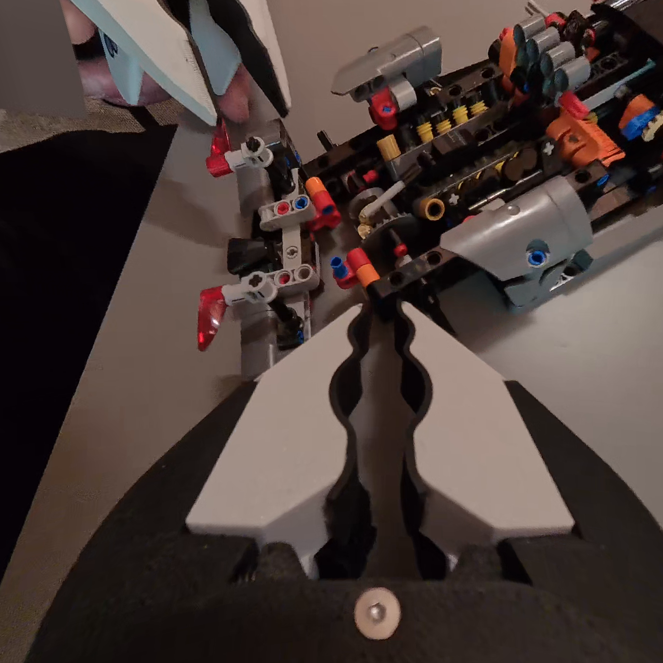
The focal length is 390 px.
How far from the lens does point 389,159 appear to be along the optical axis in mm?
156

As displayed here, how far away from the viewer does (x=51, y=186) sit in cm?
28.4

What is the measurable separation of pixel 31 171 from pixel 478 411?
1.108ft

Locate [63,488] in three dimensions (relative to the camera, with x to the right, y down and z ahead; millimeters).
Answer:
(-112, 68, 183)

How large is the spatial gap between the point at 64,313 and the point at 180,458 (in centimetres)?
20.0

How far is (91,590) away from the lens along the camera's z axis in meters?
0.06

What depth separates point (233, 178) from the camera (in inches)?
8.53

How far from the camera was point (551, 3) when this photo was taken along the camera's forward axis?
202 millimetres

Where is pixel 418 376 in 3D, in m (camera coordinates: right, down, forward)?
(0.023, 0.012, 0.098)

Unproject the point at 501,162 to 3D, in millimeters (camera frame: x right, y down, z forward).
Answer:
(67, -65, 145)

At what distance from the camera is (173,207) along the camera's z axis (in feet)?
0.72

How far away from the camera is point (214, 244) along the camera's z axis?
20.6cm

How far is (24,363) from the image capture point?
22.6 cm

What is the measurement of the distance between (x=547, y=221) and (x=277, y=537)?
12.0 cm

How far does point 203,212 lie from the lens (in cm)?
21.4
